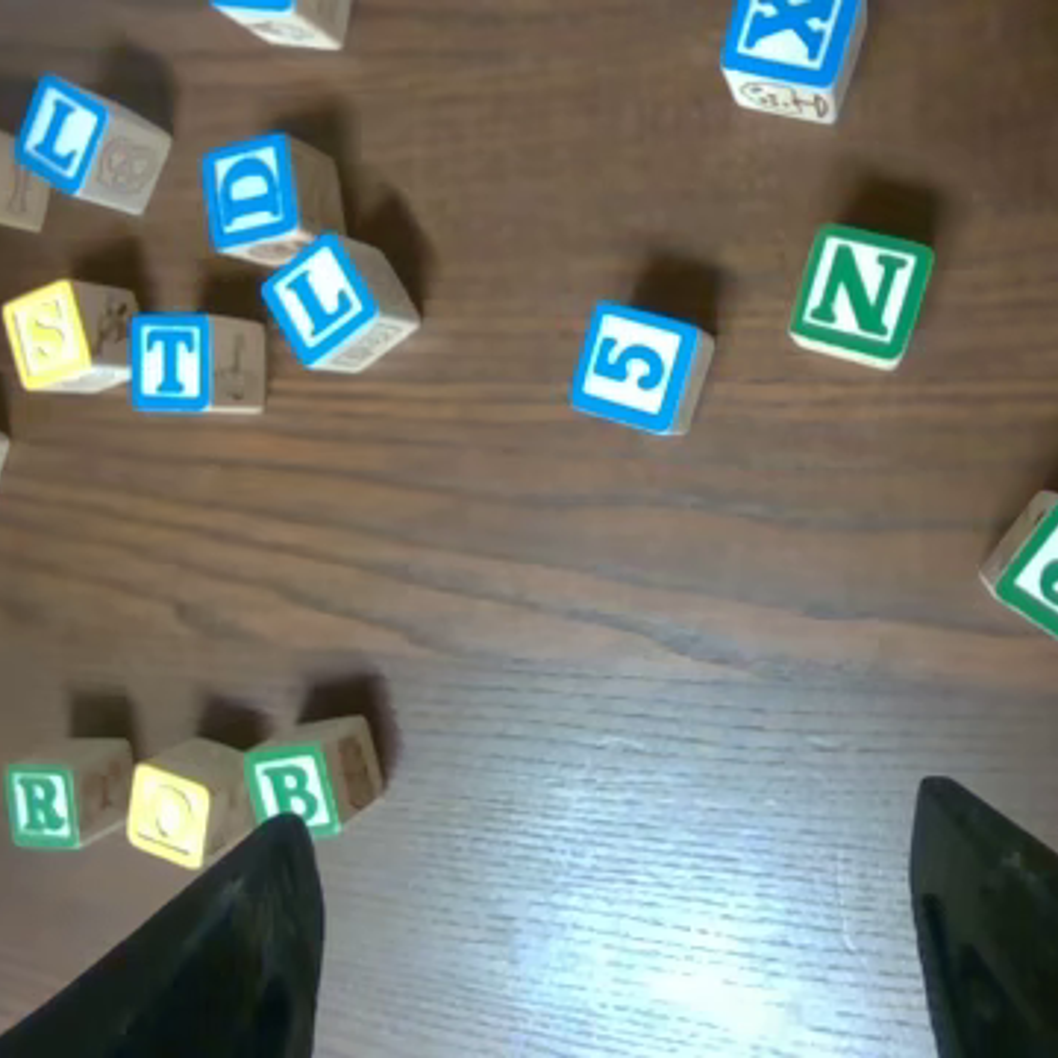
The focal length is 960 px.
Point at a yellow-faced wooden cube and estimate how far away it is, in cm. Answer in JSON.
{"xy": [63, 321], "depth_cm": 31.3}
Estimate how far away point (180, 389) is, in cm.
30.2
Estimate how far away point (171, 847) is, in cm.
31.9
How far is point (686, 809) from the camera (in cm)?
29.9
